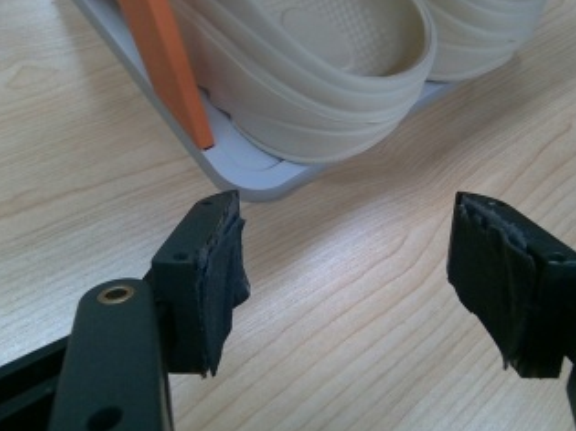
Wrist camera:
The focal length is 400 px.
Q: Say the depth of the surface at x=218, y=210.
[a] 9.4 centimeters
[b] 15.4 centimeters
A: [a]
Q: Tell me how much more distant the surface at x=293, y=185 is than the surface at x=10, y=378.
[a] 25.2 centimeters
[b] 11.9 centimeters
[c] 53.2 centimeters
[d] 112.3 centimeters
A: [b]
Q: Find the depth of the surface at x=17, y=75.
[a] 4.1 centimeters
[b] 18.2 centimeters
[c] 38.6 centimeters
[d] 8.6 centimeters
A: [b]
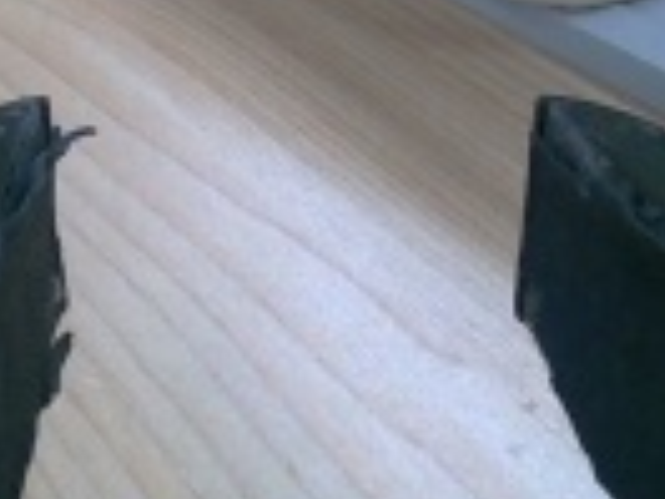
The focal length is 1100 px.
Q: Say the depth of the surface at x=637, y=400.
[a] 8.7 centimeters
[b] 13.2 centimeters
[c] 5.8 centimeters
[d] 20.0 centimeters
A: [a]
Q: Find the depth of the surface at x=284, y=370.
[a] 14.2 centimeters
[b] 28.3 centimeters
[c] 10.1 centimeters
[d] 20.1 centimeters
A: [d]
